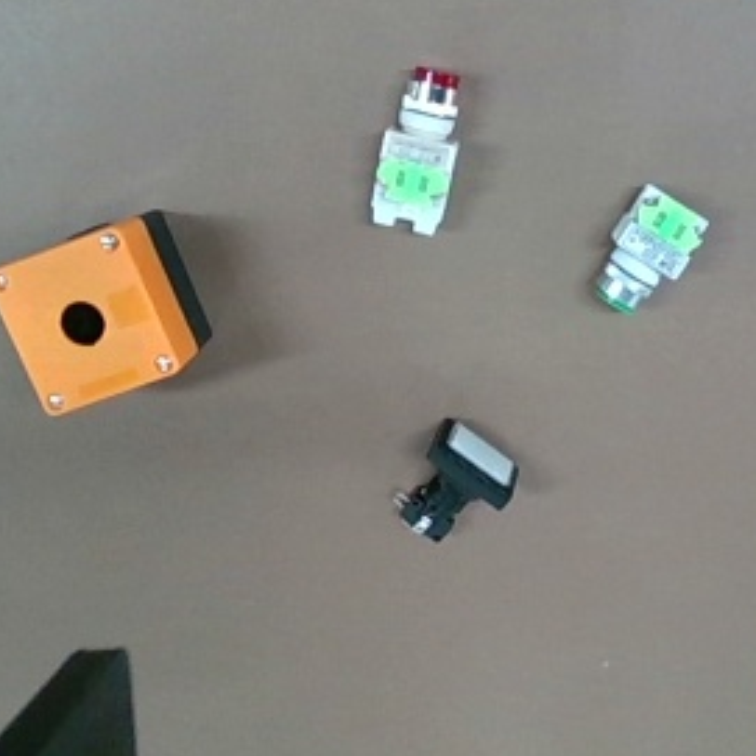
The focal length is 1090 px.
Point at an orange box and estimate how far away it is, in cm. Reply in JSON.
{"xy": [101, 311], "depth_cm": 51.8}
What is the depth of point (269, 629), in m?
0.621
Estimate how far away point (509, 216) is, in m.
0.577
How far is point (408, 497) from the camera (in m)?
0.596
